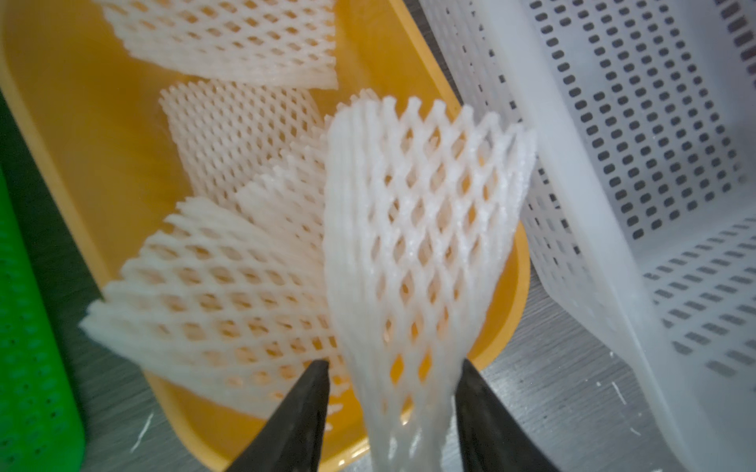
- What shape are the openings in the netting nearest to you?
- The openings are roughly diamond-shaped or elongated ovals.
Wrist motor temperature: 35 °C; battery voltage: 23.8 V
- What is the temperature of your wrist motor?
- My wrist motor is at 35 °C.
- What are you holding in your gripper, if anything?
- A white foam mesh sleeve
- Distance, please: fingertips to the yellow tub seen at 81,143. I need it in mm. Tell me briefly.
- approx 161 millimetres
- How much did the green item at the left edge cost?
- Can't tell from the photo
